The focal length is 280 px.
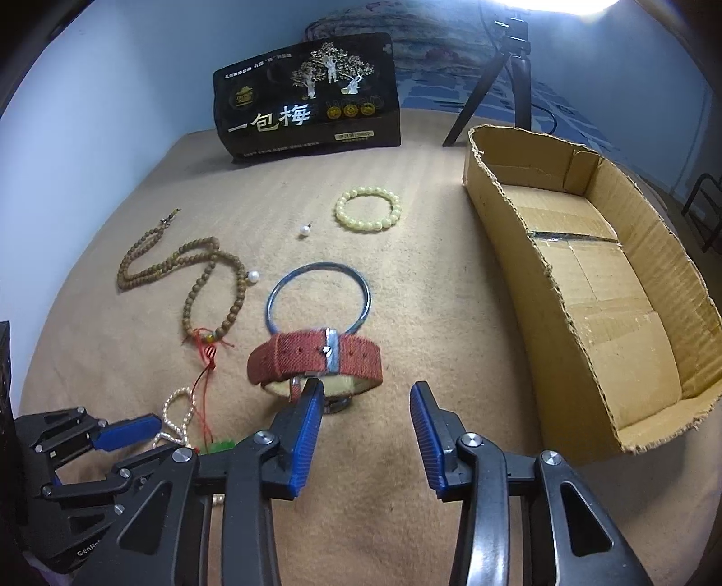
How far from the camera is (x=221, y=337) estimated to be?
0.580 feet

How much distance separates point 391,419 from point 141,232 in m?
0.389

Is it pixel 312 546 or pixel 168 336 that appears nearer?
pixel 312 546

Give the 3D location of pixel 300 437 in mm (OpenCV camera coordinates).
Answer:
(-20, 39, 80)

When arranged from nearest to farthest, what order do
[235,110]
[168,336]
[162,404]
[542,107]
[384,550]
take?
[384,550]
[162,404]
[168,336]
[235,110]
[542,107]

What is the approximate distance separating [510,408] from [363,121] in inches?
12.71

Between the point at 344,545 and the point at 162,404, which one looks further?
the point at 162,404

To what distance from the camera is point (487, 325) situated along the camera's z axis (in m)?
0.160

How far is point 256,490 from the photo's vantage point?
5.5cm

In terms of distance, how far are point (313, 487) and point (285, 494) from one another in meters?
0.072

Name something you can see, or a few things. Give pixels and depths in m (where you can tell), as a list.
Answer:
- pale yellow bead bracelet [368, 210]
- red-strapped watch [316, 361]: 0.104 m
- black printed bag [307, 99]: 0.257 m
- open cardboard box [587, 280]: 0.163 m
- dark bangle [318, 293]
- tripod [520, 79]

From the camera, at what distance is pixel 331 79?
23.9 centimetres

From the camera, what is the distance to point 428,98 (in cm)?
46.4

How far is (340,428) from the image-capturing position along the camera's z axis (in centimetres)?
13.9

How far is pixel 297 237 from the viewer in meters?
0.222

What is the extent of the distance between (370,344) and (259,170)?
0.303 metres

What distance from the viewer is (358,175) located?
0.879 ft

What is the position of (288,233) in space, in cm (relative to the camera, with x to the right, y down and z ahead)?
(-6.5, -6.9, 22.7)
